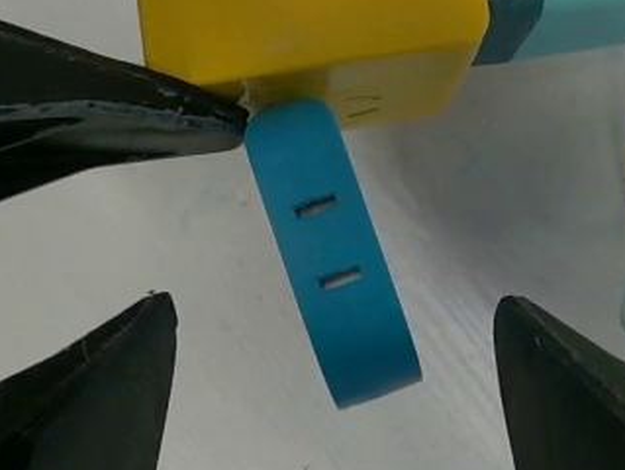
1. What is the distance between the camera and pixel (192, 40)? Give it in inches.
Somewhere near 5.0 in.
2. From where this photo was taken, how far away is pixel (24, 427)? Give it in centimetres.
Close to 8.4 cm.
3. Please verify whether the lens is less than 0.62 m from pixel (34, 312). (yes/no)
Yes.
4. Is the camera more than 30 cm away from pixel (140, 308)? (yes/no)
No.
